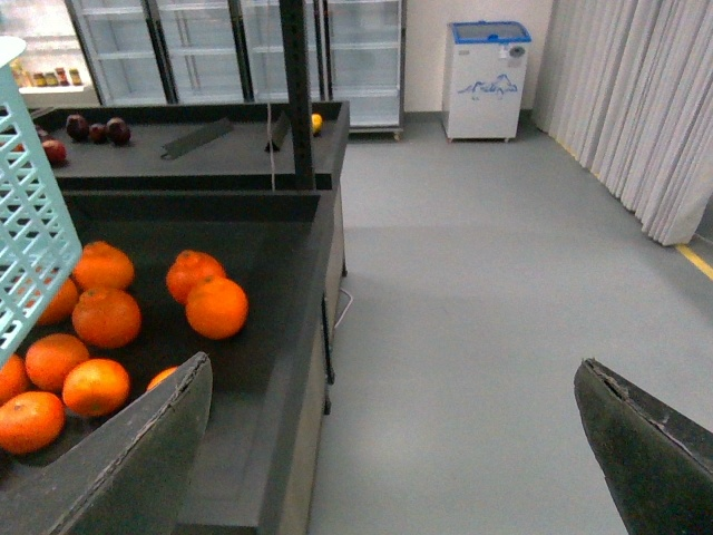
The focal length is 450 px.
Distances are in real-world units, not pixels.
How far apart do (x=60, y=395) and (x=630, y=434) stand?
69.2cm

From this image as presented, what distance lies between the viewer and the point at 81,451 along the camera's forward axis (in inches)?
2.65

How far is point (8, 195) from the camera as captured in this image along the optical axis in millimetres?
364

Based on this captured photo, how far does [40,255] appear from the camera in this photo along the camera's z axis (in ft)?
1.446

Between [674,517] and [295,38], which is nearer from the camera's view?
[674,517]

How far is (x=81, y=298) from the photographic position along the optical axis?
62.4 cm

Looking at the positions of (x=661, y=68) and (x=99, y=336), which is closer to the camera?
(x=99, y=336)

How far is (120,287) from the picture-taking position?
0.755m

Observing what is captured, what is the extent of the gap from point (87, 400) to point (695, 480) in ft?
2.027

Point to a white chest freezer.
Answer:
(488, 81)

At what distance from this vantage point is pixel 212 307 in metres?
0.677

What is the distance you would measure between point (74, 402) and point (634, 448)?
2.030ft

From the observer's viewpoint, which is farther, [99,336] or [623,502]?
[99,336]

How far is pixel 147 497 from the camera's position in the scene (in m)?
0.075

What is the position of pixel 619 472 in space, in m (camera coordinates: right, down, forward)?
(0.051, 0.038, 0.084)

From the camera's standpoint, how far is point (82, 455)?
69mm

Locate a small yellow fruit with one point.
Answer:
(315, 122)

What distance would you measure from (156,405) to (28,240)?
0.446m

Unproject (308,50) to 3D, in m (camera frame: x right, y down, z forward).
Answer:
(-0.096, -0.438, 0.870)
